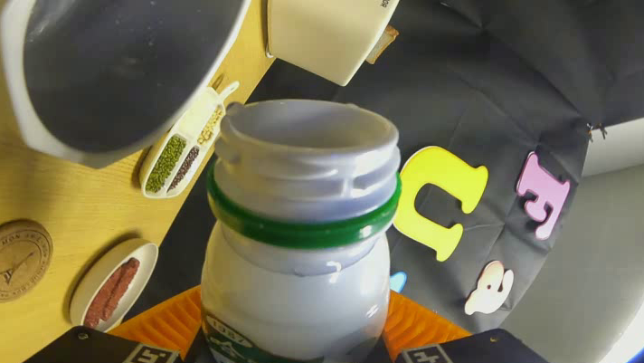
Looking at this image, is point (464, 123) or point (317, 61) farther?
point (464, 123)

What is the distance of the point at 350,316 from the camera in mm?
76

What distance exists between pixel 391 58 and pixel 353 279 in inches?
35.16

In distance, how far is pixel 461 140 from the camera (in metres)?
0.856

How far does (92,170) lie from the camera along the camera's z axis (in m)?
0.200

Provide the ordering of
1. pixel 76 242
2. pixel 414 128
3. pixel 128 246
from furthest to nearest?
pixel 414 128
pixel 128 246
pixel 76 242

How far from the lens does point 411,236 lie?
2.629 ft

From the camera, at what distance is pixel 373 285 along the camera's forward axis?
80 mm

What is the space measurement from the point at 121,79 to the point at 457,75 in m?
1.021

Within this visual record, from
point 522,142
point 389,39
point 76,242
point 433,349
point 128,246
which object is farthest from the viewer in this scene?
point 522,142

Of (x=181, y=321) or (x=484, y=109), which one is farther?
(x=484, y=109)

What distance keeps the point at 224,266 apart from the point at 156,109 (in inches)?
2.24

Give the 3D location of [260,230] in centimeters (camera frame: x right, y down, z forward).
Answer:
(-1.3, 1.3, 6.4)

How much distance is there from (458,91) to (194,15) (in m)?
0.969

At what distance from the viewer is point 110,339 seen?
63mm

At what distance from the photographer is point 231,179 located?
66 millimetres

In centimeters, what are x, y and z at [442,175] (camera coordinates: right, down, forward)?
(36.1, -1.7, 83.5)

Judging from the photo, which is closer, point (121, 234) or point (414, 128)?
point (121, 234)

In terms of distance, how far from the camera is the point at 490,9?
78.7 cm

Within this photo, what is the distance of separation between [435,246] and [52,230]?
0.877 meters

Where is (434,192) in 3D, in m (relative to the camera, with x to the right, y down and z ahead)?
(0.331, 0.040, 0.827)

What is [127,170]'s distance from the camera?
0.867 ft

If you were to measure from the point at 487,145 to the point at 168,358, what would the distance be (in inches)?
40.76
